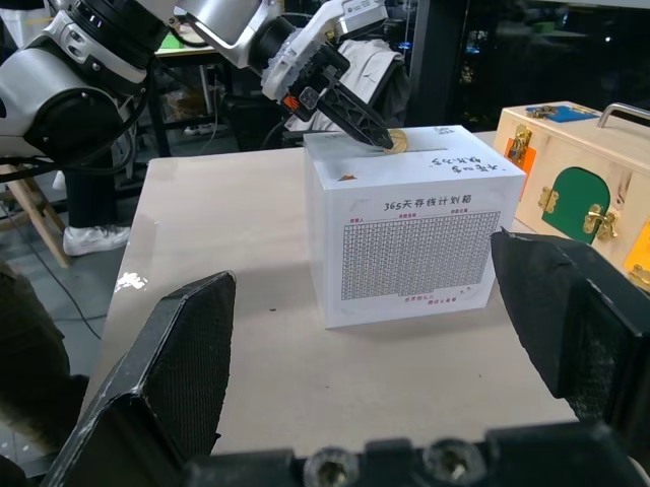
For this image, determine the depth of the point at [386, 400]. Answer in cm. 32.2 centimetres
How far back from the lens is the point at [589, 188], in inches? 16.6 inches
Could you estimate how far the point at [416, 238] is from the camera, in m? 0.331 metres
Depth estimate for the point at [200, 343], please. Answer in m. 0.078 metres
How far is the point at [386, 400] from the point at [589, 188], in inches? 12.3 inches
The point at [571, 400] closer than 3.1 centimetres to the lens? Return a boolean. false
